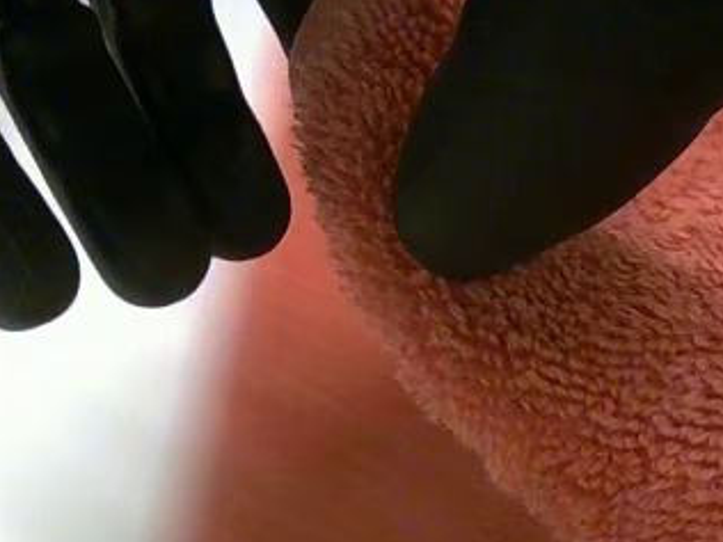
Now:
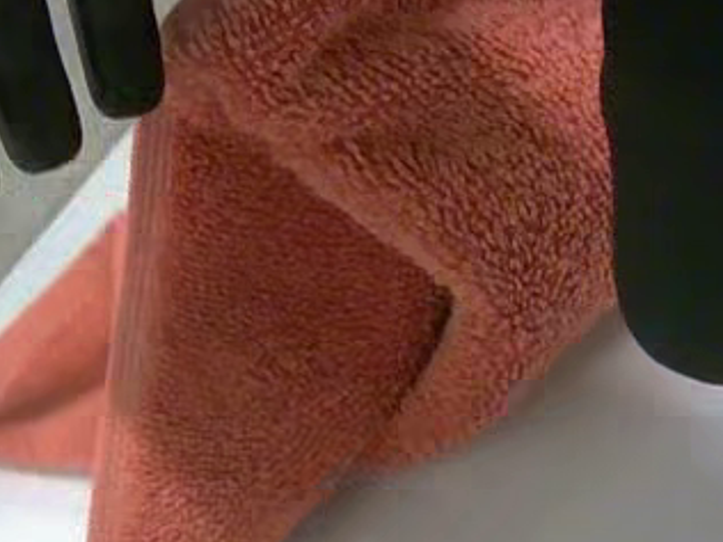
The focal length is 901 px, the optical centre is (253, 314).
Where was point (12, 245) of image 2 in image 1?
out of view
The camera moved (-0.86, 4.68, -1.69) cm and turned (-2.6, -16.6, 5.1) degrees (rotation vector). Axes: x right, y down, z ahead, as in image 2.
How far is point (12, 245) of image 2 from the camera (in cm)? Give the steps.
Same point in image 1: out of view, so can't triangulate
Estimated depth ≈ 68.1 cm
